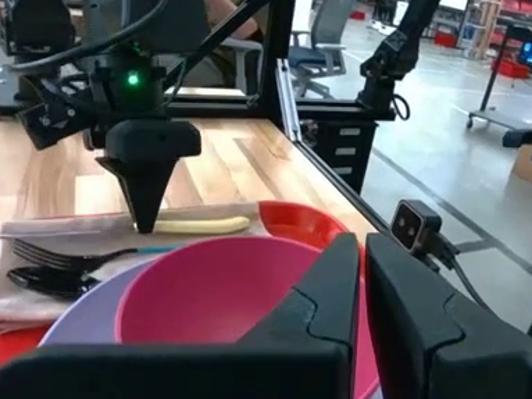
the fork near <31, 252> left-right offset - 257 millimeters left.
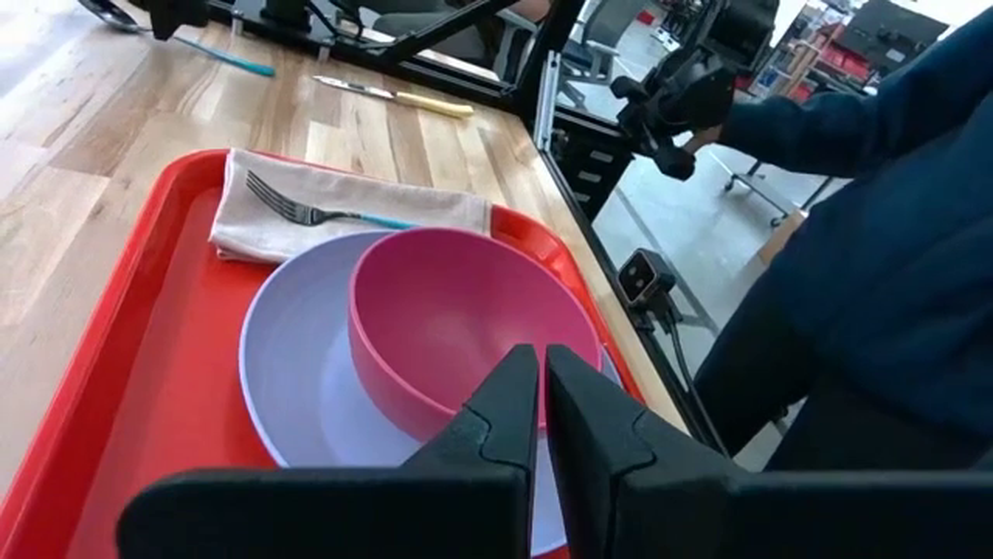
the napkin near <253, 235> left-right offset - 194 millimeters left.
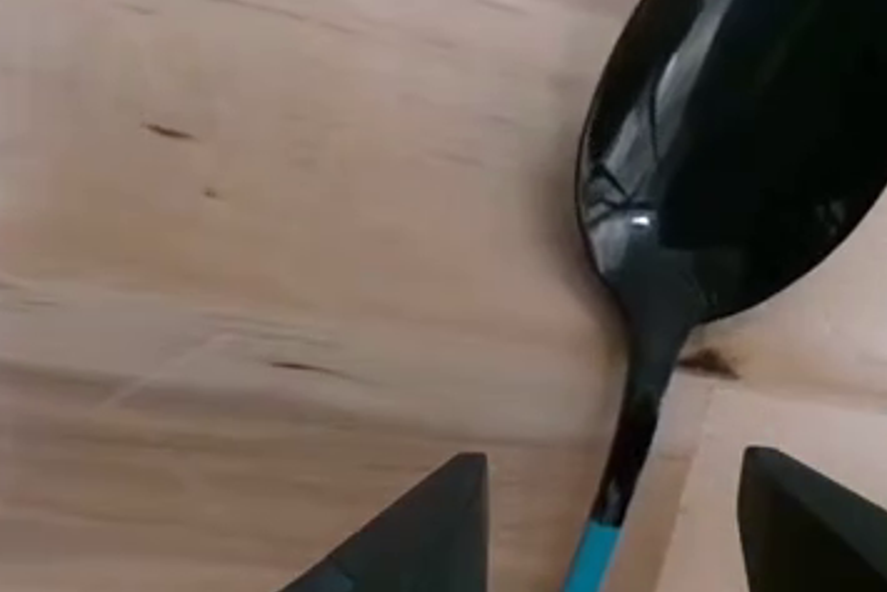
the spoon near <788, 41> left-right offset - 20 millimeters right.
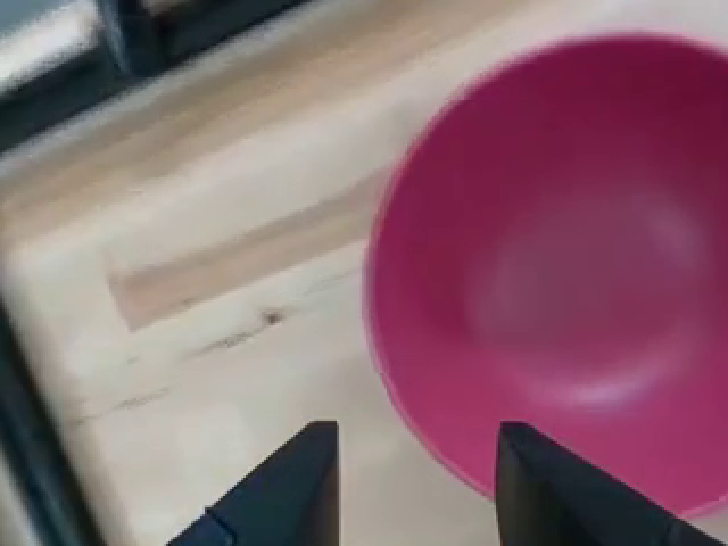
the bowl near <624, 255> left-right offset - 89 millimeters right.
